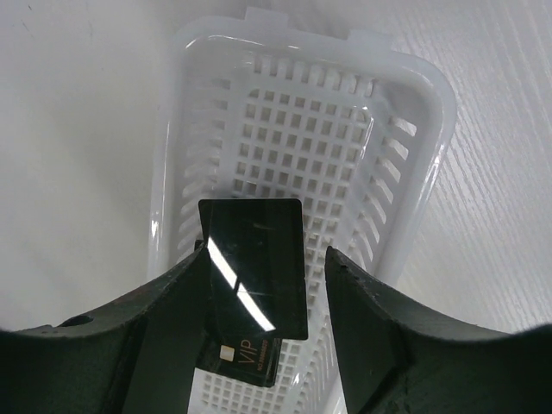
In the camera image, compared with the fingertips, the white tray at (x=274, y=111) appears higher.
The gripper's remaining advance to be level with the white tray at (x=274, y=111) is 6 centimetres.
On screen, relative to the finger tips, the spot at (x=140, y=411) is lower.
